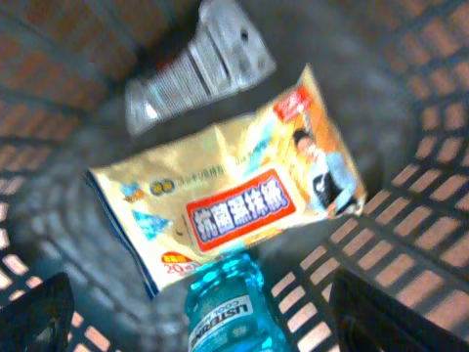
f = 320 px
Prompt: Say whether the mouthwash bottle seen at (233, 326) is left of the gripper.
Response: nope

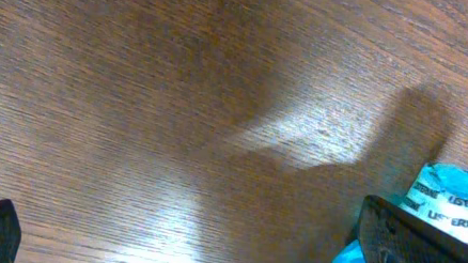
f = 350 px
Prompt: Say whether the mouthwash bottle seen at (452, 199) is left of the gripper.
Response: nope

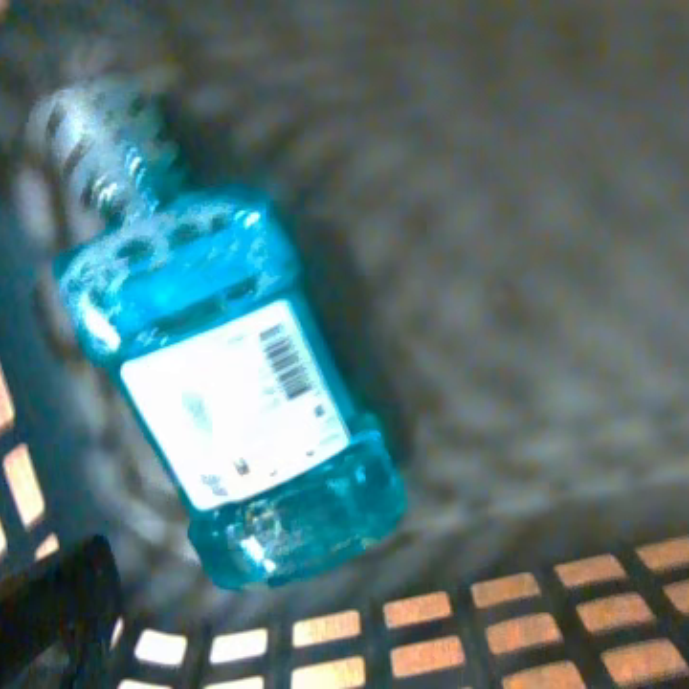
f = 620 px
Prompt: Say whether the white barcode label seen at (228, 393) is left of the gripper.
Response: yep

